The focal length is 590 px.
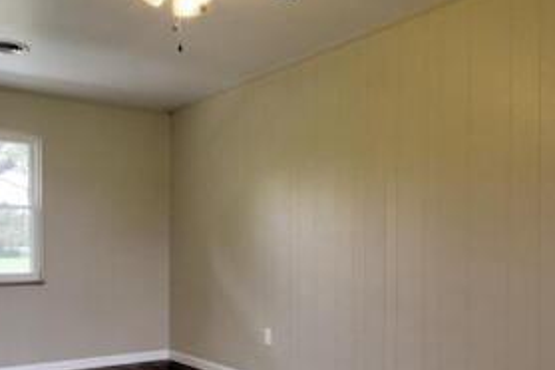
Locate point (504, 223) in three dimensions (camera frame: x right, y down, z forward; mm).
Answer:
(1115, 199, 2870)

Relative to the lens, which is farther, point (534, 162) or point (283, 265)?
point (283, 265)

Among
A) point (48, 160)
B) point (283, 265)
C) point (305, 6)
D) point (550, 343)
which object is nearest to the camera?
point (550, 343)

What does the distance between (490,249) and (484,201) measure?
0.80 ft

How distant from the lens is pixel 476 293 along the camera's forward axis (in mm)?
2951

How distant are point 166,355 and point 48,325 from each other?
3.79 ft

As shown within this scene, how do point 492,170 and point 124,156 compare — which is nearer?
point 492,170

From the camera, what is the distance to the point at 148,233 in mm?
5679

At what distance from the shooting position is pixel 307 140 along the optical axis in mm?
4181

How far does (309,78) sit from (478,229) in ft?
5.71

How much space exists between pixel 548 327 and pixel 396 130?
141 cm

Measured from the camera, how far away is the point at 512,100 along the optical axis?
9.51 ft

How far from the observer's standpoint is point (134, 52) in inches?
162

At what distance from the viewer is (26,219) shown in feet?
16.7

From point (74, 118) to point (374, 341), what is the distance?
3.42 metres

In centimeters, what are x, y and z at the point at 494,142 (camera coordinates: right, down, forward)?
(108, -20, 295)

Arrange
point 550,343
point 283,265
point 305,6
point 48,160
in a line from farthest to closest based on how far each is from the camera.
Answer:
point 48,160 > point 283,265 > point 305,6 > point 550,343

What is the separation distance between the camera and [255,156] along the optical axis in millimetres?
4684

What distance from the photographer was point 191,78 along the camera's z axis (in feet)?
15.6

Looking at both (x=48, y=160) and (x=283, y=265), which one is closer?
(x=283, y=265)

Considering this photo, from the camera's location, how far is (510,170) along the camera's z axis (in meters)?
2.88

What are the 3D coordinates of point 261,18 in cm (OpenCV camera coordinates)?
(-9, -94, 353)

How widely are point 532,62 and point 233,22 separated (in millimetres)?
1679
